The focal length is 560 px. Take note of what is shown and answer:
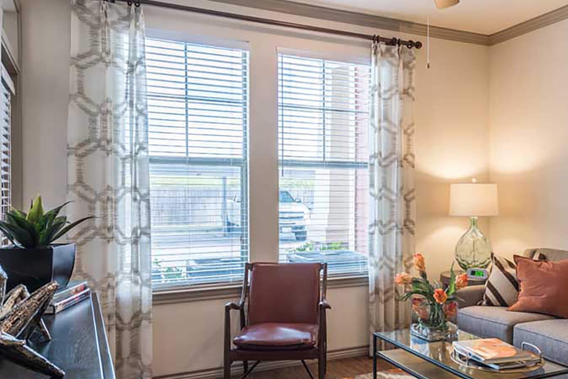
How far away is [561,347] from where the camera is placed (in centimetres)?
300

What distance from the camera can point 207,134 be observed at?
4173 millimetres

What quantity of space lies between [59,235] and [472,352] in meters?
1.90

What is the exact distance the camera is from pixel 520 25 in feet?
14.9

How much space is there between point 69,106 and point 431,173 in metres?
2.82

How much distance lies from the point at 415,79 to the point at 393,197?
106cm

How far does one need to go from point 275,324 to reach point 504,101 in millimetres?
2811

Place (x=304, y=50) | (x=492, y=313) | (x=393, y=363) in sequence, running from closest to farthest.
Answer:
1. (x=393, y=363)
2. (x=492, y=313)
3. (x=304, y=50)

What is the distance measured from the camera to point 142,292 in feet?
12.7

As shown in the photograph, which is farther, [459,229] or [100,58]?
[459,229]

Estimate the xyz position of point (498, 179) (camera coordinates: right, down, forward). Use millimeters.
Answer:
(1962, -90, 4862)

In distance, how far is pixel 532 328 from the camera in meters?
3.27

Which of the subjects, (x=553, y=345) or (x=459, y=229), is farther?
(x=459, y=229)

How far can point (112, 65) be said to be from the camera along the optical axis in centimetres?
383

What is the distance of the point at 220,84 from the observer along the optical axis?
13.8 ft

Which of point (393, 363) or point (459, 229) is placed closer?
point (393, 363)

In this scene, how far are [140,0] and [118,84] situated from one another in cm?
57

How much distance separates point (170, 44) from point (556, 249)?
10.8 ft

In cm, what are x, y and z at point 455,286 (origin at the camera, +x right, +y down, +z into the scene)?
(103, 58, 322)

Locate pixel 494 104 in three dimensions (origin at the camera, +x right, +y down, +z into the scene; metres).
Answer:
(1.93, -0.78, 4.89)

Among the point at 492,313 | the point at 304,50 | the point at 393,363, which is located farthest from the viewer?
the point at 304,50

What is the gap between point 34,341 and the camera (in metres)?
1.61

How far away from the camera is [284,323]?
3.90 metres
